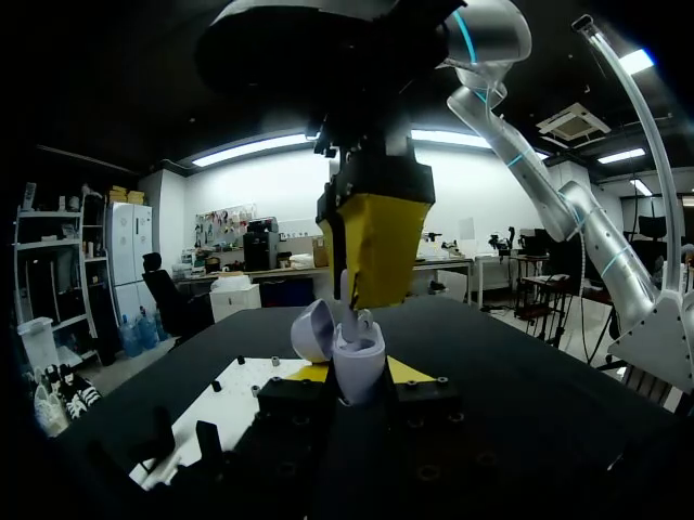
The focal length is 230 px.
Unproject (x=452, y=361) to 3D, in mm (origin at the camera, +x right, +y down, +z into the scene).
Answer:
(130, 128, 297)

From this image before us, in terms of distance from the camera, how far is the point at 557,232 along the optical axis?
445mm

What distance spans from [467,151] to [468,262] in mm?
2040

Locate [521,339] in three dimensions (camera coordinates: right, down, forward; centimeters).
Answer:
(27.7, 11.7, 32.0)

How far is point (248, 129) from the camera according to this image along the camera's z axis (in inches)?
97.77

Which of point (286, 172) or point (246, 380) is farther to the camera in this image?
point (286, 172)

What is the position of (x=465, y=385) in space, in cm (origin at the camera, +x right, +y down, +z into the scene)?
(12.5, 13.6, 23.4)

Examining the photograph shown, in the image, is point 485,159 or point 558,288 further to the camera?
point 485,159

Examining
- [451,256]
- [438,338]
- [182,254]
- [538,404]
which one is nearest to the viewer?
[538,404]

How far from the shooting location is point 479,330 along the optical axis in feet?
1.28

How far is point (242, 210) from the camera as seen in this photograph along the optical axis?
9.810ft

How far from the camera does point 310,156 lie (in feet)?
9.85

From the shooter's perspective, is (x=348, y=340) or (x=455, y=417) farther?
(x=348, y=340)

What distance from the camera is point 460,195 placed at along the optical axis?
308.8 cm

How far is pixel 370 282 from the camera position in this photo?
0.07 meters

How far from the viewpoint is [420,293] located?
3112mm

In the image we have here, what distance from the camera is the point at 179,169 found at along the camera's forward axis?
2.66m

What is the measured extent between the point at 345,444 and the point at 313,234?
3032mm

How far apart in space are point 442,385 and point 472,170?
3833 millimetres

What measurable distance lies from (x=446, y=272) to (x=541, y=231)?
197.9cm

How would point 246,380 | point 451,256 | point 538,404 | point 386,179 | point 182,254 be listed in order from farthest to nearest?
point 182,254 > point 451,256 > point 246,380 > point 538,404 > point 386,179

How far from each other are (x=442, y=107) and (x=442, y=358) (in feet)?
11.56

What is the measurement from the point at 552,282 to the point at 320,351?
105.6 centimetres
